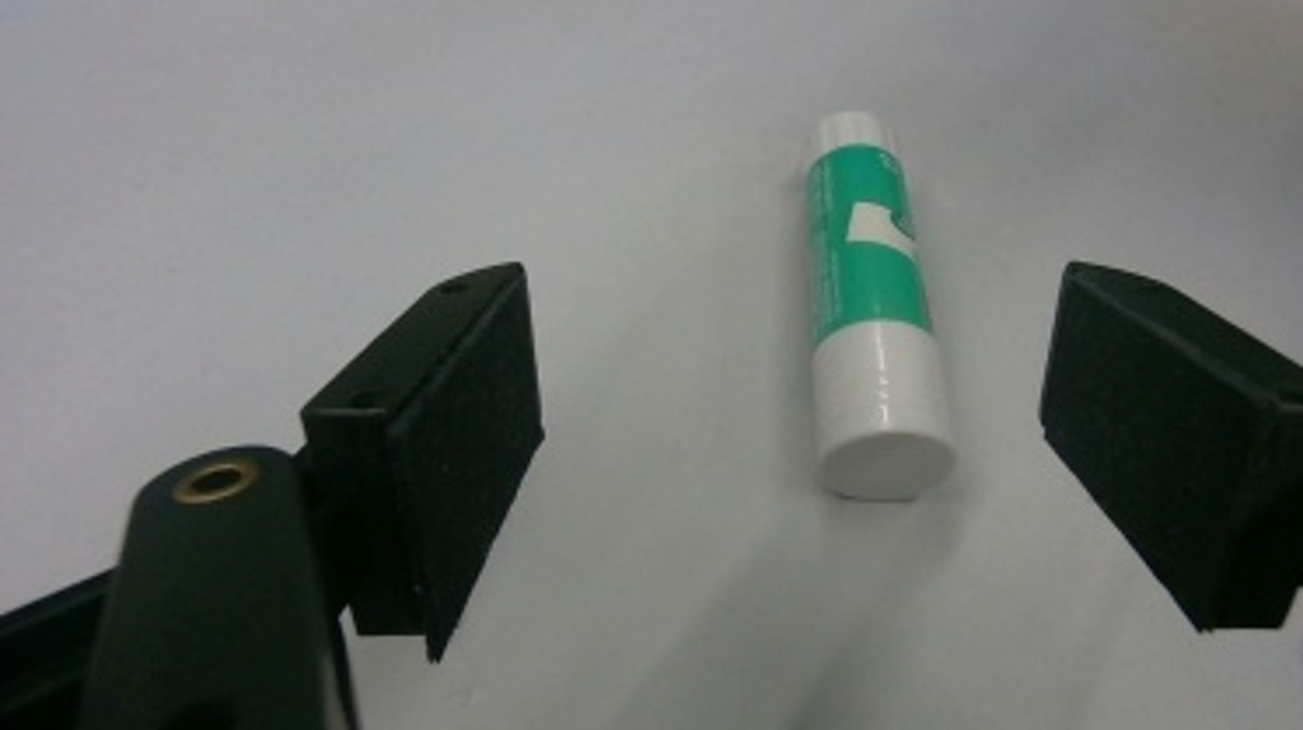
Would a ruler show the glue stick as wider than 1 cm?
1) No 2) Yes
2) Yes
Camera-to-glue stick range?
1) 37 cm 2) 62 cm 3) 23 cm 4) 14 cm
4) 14 cm
